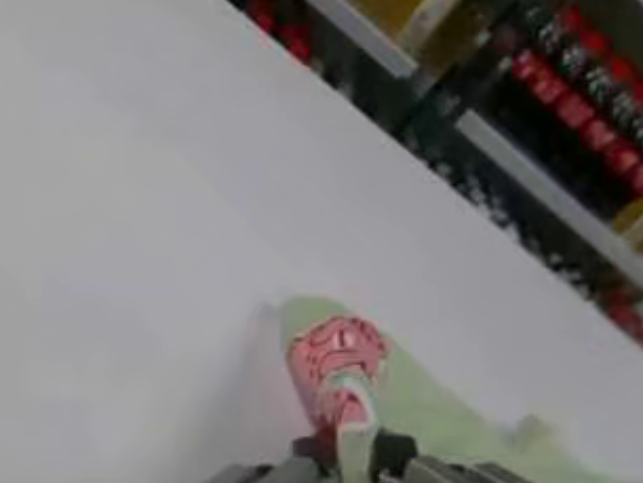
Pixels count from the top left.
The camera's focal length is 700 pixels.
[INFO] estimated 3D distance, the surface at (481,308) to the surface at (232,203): 19.3 centimeters.
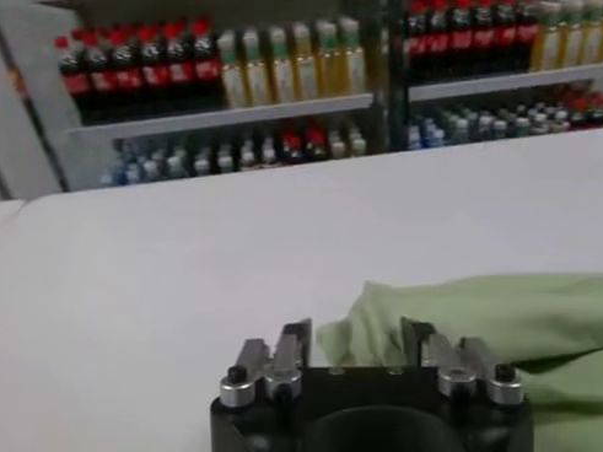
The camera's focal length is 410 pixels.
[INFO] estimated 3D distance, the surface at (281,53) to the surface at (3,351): 103.0 centimeters.
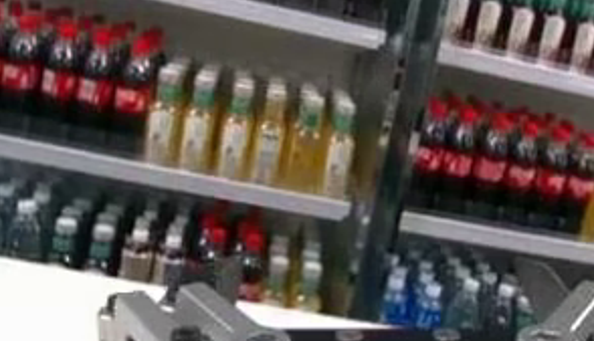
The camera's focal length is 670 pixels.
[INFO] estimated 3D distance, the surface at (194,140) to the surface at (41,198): 34.6 centimeters.
